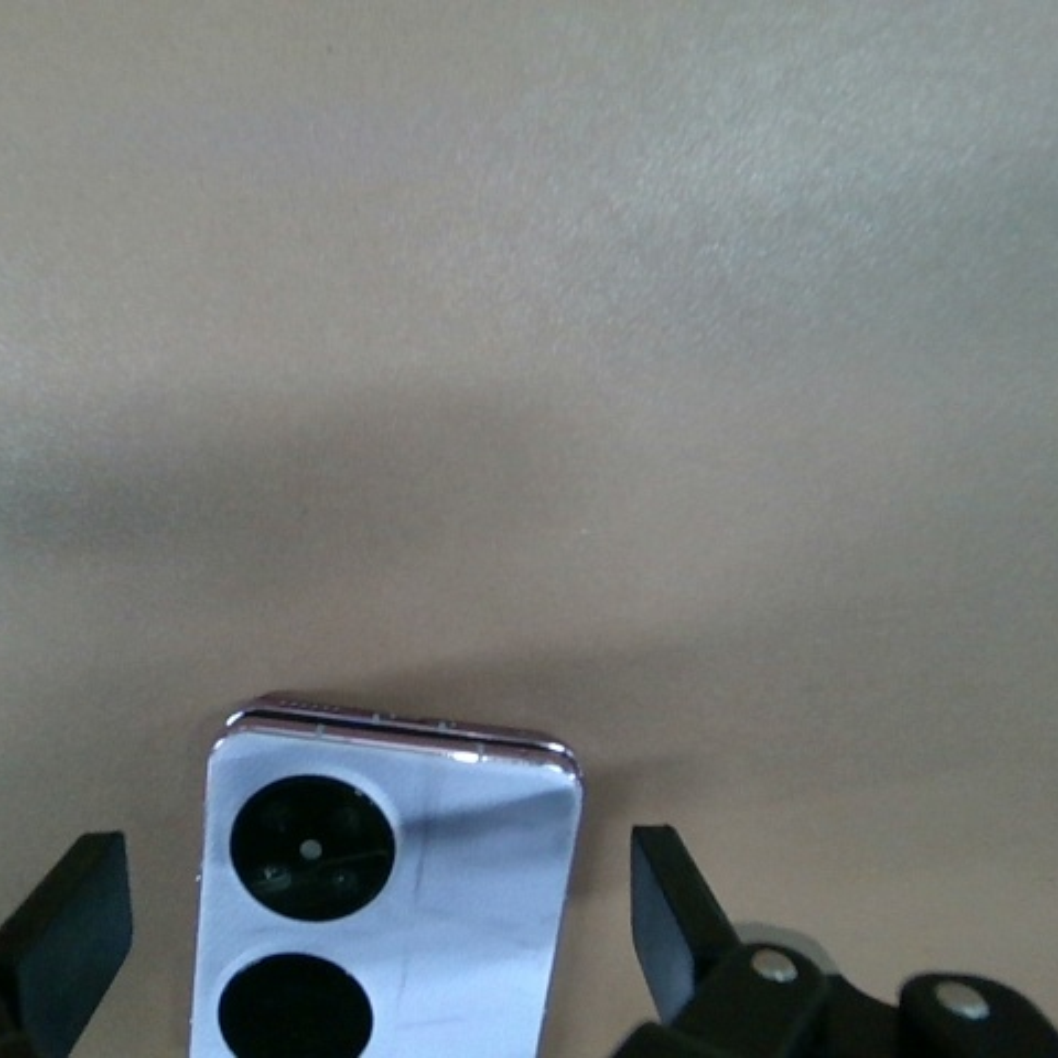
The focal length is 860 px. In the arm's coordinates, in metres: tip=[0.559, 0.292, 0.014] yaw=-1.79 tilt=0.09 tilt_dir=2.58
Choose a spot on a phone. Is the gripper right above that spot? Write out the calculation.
Phone: at (386, 871)
Going straight down, the gripper lands at: (381, 840)
Offset right in the picture ≈ 0.002 m
Offset up in the picture ≈ -0.007 m
Picture right, in the arm's axes = (cos(yaw), sin(yaw)) = (cos(-1.79), sin(-1.79)) = (-0.217, -0.976)
Picture up, in the arm's axes = (-sin(yaw), cos(yaw)) = (0.976, -0.217)
Move = offset right · picture right + offset up · picture up = 0.002 · (-0.217, -0.976) + (-0.007) · (0.976, -0.217) = (-0.007, 0.000) m
New position = tip + move = (0.559, 0.292) + (-0.007, 0.000) = (0.552, 0.292) m
Length of the move = √((-0.007)² + 0.000²) = 0.007 m
Lined up (within 0.02 m)? 0.007 < 0.02, so yes
